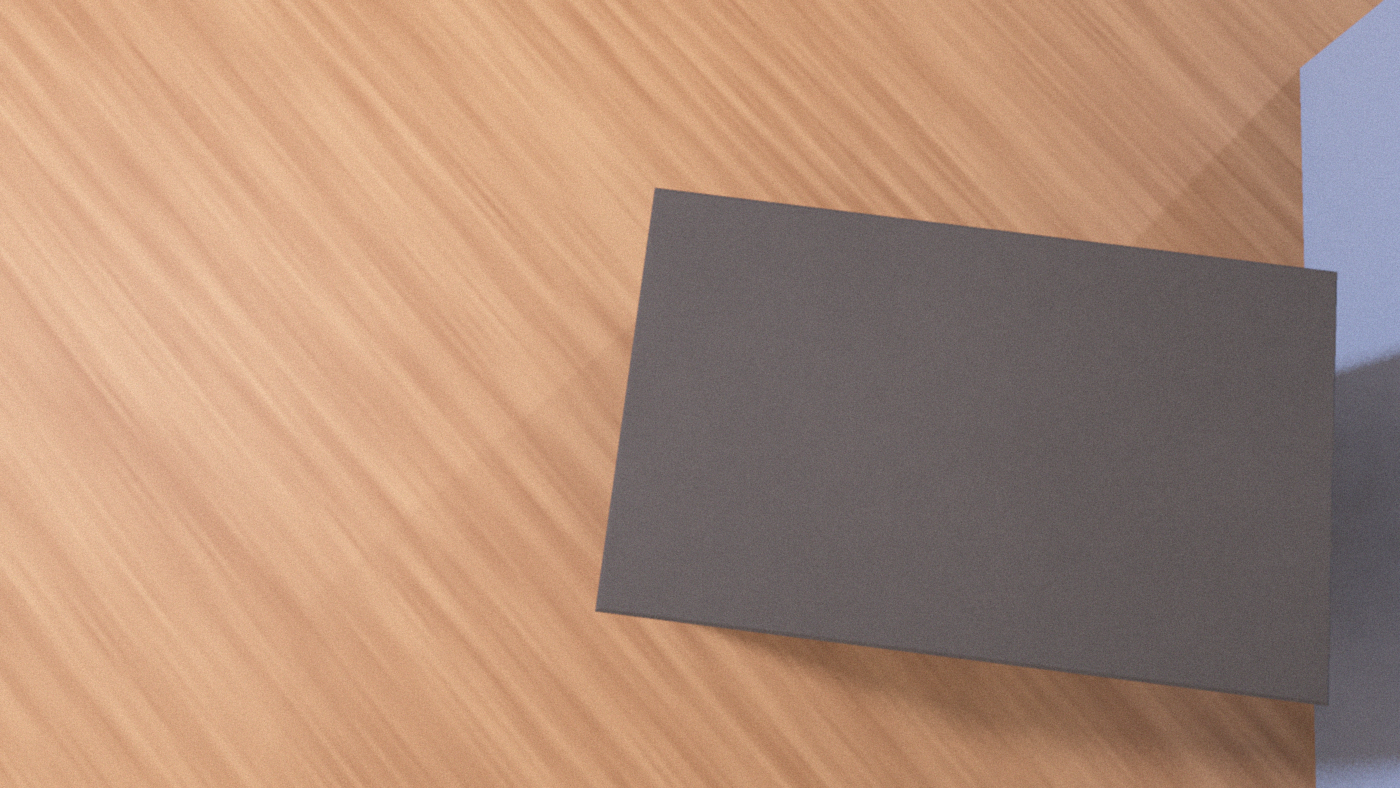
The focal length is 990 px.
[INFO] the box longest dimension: 13.6 centimetres
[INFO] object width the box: 8.3 centimetres
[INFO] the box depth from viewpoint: 19.0 centimetres
